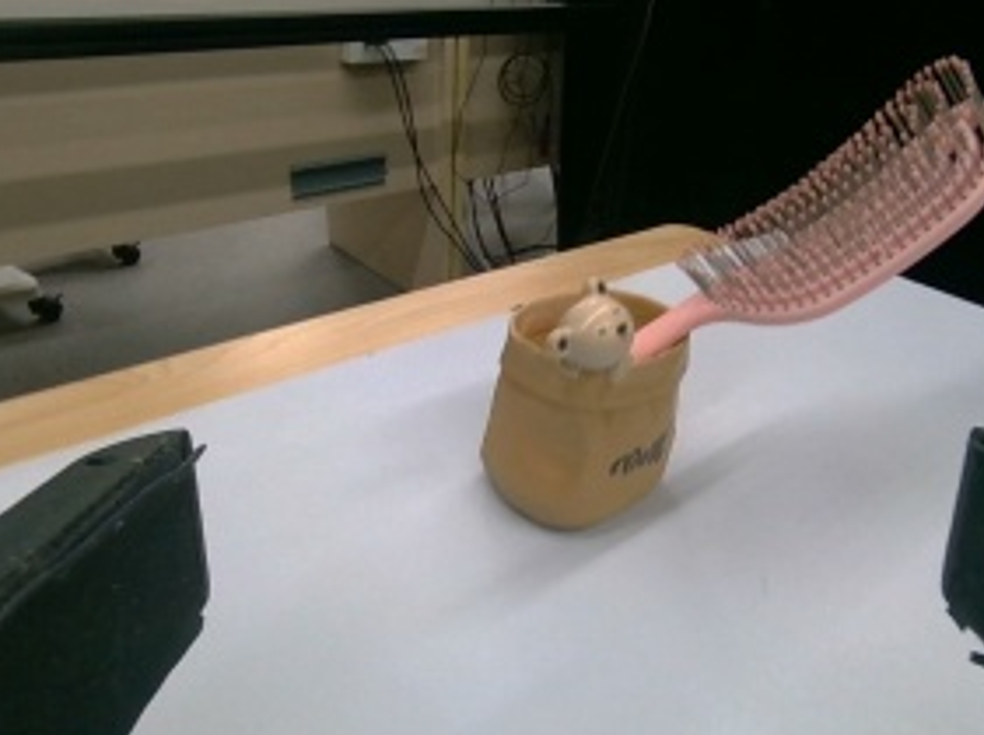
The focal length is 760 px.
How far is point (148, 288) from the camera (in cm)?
189.4
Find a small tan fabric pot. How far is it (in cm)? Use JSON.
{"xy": [579, 432], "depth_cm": 29.2}
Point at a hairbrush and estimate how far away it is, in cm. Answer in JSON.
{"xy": [884, 201], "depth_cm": 28.3}
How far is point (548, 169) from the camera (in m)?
1.866
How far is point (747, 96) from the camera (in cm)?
141.5
